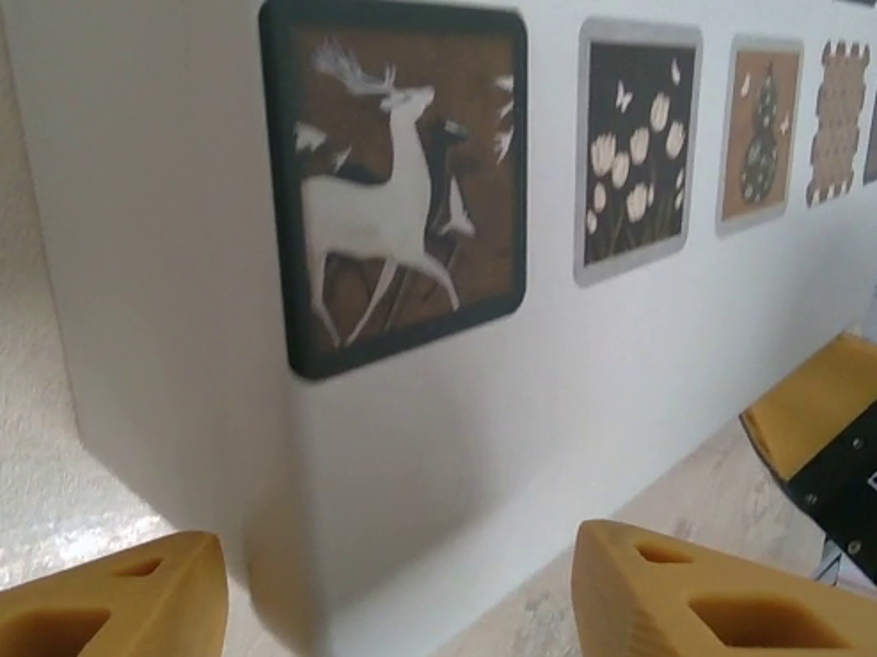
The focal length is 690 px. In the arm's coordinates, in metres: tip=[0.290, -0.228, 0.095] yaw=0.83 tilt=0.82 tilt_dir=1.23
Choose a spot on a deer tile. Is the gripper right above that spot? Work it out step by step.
Deer tile: pixel (395, 183)
Spot straight below the gripper: (392, 555)
Gap right in the picture ≈ -0.005 m
Gap up in the picture ≈ 0.050 m
Picture right, in the arm's axes = (cos(yaw), sin(yaw)) = (cos(0.83), sin(0.83)) = (0.675, 0.738)
Picture up, in the arm's axes = (-sin(yaw), cos(yaw)) = (-0.738, 0.675)
Move = gap right * picture right + gap up * picture up = -0.005 * (0.675, 0.738) + 0.050 * (-0.738, 0.675) = (-0.040, 0.030) m
New position = tip + move = (0.290, -0.228) + (-0.040, 0.030) = (0.250, -0.198) m
Distance to move = sqrt((-0.040)^2 + 0.030^2) = 0.050 m
Lined up (within 0.02 m)? 0.050 >= 0.02, so no
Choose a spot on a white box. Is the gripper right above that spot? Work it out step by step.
White box: pixel (164, 237)
Spot straight below the gripper: (392, 555)
Gap right in the picture ≈ -0.019 m
Gap up in the picture ≈ 0.043 m
Picture right, in the arm's axes = (cos(yaw), sin(yaw)) = (cos(0.83), sin(0.83)) = (0.675, 0.738)
Picture up, in the arm's axes = (-sin(yaw), cos(yaw)) = (-0.738, 0.675)
Move = gap right * picture right + gap up * picture up = -0.019 * (0.675, 0.738) + 0.043 * (-0.738, 0.675) = (-0.045, 0.015) m
New position = tip + move = (0.290, -0.228) + (-0.045, 0.015) = (0.245, -0.213) m
Distance to move = sqrt((-0.045)^2 + 0.015^2) = 0.047 m
Lined up (within 0.02 m)? 0.047 >= 0.02, so no
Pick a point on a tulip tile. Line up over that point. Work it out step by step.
Tulip tile: pixel (638, 148)
Spot straight below the gripper: (392, 555)
Gap right in the picture ≈ 0.048 m
Gap up in the picture ≈ 0.055 m
Picture right, in the arm's axes = (cos(yaw), sin(yaw)) = (cos(0.83), sin(0.83)) = (0.675, 0.738)
Picture up, in the arm's axes = (-sin(yaw), cos(yaw)) = (-0.738, 0.675)
Move = gap right * picture right + gap up * picture up = 0.048 * (0.675, 0.738) + 0.055 * (-0.738, 0.675) = (-0.008, 0.073) m
New position = tip + move = (0.290, -0.228) + (-0.008, 0.073) = (0.282, -0.155) m
Distance to move = sqrt((-0.008)^2 + 0.073^2) = 0.073 m
Lined up before the move (within 0.02 m)? 0.073 >= 0.02, so no
